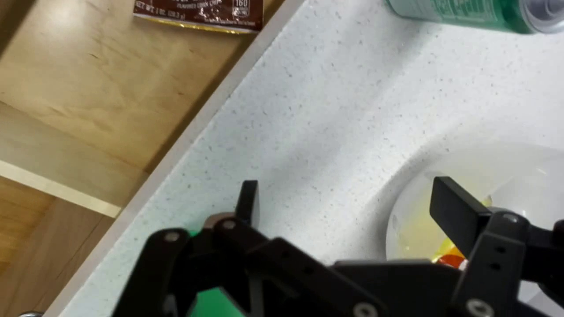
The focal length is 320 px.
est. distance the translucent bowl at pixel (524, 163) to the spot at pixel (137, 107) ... 36.3 cm
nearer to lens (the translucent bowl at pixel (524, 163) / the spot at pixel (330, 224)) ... the translucent bowl at pixel (524, 163)
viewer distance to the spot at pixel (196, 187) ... 24.3 cm
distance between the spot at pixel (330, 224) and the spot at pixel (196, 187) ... 13.6 cm
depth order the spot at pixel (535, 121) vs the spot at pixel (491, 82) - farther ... the spot at pixel (535, 121)
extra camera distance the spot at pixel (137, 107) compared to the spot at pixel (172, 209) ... 11.1 cm
